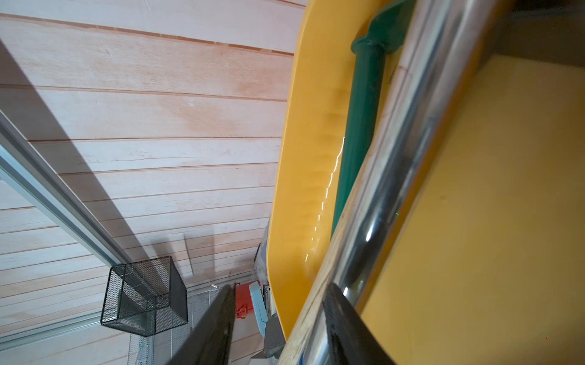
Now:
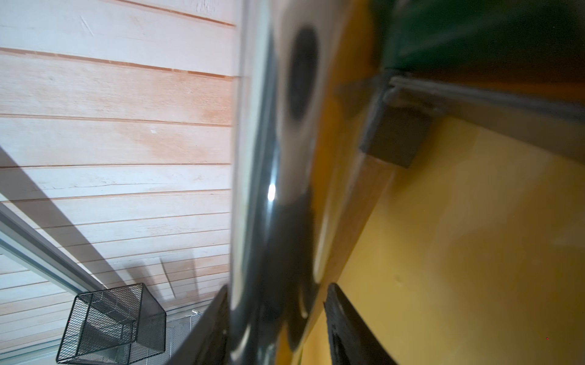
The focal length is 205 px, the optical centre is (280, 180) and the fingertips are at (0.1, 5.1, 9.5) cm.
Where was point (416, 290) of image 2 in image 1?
[461, 201]
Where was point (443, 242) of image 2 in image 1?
[487, 156]
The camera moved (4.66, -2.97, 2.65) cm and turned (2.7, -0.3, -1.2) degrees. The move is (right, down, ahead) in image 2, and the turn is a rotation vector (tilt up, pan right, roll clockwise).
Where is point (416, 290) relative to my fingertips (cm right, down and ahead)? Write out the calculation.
Match in image 1: (461, 201)
Lens distortion: small
Corrected for the turn = (461, 201) rotated by (-2.7, 0.3, 1.2) degrees = (464, 215)
Disparity in y = 215 - 290 = -75 px
Pixels from centre = 215 - 180 = 35 px
Depth = (focal length * move down - pixels from centre * move ahead) / disparity = (205 * (-2.97) - 35 * 2.65) / (-75) = (-608.85 - 92.75) / (-75) = -701.6 / (-75) = 9.4 cm
Right of the camera: about 6.3 cm
Down from the camera: about 4.7 cm
Offset = (right, down, depth) - fingertips = (6.3, 4.7, 9.4) - (0.1, 5.1, 9.5) = (6.2, -0.4, -0.1) cm
Between the fingers? no
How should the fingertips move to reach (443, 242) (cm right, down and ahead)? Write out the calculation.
Match in image 1: (487, 156)
Lens distortion: small, but non-square pixels can throw off triangulation
Depth by eye: about 8.7 cm
Right of the camera = (x - centre x) * depth / focal length = (443 - 280) * 8.7 / 205 = 6.9 cm
Down from the camera = (y - centre y) * depth / focal length = (242 - 180) * 8.7 / 205 = 2.6 cm
Offset = (right, down, depth) - fingertips = (6.9, 2.6, 8.7) - (0.1, 5.1, 9.5) = (6.8, -2.5, -0.8) cm
Between the fingers? no
